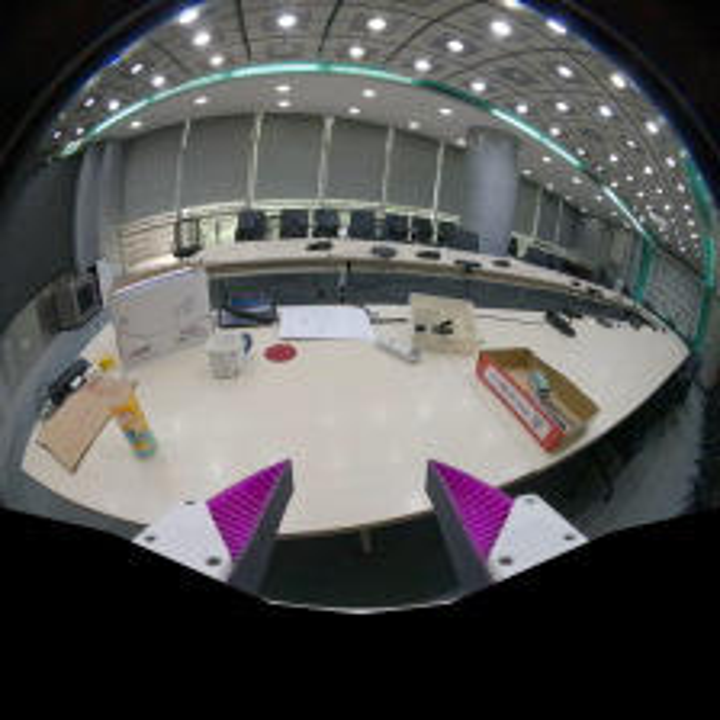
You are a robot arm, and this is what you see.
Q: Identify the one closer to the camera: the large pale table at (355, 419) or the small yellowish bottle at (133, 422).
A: the small yellowish bottle
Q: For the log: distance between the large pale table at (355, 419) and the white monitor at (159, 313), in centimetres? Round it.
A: roughly 60 centimeters
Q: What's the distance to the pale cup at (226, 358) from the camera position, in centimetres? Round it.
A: roughly 60 centimeters
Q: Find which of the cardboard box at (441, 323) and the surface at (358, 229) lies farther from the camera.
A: the surface at (358, 229)
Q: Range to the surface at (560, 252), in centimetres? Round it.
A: roughly 792 centimeters
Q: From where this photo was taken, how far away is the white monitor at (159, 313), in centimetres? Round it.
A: roughly 61 centimeters
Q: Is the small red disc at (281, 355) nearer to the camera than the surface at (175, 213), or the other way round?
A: the small red disc at (281, 355)
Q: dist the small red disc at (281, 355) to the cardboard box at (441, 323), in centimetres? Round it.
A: roughly 46 centimeters
